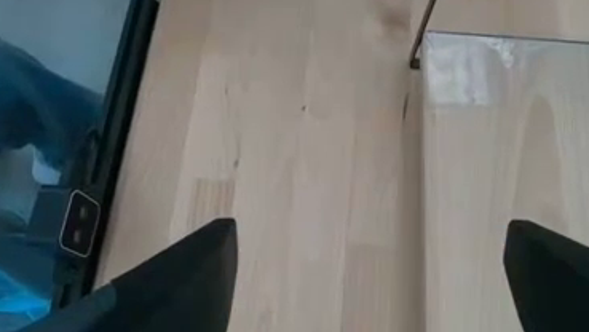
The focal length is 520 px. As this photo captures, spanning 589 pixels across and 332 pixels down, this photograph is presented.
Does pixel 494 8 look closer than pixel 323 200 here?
No

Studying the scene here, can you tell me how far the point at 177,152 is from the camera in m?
0.444

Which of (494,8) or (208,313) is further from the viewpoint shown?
(494,8)

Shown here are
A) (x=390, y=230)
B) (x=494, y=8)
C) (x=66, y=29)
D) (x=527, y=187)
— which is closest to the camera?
(x=527, y=187)

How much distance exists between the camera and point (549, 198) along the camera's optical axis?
1.233ft

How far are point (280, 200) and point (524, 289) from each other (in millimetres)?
333

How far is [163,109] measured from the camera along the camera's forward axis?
0.459 metres

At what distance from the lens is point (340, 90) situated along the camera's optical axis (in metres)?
0.460

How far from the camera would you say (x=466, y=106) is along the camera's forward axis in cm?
40.4

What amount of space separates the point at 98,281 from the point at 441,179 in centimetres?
27.2

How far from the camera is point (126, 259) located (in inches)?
16.29

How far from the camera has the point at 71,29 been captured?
1.446 meters

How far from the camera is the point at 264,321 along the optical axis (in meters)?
0.393

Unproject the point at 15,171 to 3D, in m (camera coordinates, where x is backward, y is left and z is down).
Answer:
(-1.251, 0.650, 0.013)

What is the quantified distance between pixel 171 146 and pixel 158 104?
0.042m

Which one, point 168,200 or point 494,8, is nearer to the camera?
point 168,200

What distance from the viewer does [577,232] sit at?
1.203 ft

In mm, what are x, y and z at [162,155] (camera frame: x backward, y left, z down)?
(-444, 110, -9)

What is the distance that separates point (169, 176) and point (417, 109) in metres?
0.218

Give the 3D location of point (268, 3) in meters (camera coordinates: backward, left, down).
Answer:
(-0.494, 0.023, -0.152)

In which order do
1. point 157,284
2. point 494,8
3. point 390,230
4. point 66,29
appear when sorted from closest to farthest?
point 157,284 → point 390,230 → point 494,8 → point 66,29

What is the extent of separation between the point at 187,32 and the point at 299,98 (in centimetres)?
12.3

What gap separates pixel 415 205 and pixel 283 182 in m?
0.109
